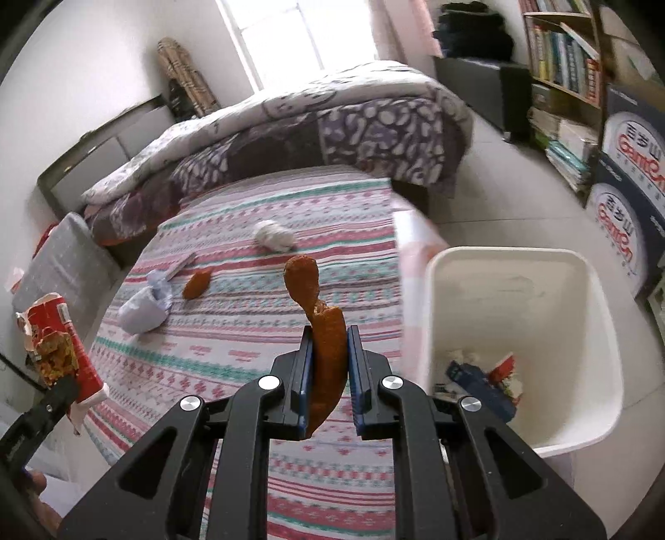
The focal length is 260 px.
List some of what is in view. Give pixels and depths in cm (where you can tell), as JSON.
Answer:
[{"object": "purple patterned quilt", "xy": [333, 125], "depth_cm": 50.5}, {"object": "orange peel strip", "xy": [320, 316], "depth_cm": 10.8}, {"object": "bookshelf", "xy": [561, 62]}, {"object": "crumpled white paper", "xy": [144, 308], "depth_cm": 29.4}, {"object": "white trash bin", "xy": [590, 332]}, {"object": "small white wad", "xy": [274, 236], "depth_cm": 33.8}]

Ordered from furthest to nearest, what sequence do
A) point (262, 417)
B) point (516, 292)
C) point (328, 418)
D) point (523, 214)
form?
point (523, 214), point (516, 292), point (328, 418), point (262, 417)

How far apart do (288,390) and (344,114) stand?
0.57 meters

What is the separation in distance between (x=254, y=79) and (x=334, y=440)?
2.94 meters

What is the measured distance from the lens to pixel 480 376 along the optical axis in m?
0.34

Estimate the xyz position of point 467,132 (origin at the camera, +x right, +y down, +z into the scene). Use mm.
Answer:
(351, -360, 525)

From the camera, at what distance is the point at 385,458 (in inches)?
6.07

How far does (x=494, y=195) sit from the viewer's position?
2.258ft

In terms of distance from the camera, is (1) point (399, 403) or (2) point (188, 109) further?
(2) point (188, 109)

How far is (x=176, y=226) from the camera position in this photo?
0.51 m

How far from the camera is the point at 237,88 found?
6.846 feet

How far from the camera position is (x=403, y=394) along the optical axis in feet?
0.23

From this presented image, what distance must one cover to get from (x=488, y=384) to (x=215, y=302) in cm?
43.6

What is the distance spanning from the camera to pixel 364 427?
0.205 feet

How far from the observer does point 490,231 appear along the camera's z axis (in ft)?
1.97

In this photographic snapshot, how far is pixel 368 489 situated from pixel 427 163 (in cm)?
53.1

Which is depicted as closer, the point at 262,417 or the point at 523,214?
the point at 262,417

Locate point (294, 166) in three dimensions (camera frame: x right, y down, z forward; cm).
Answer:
(-8.9, -24.5, 55.7)
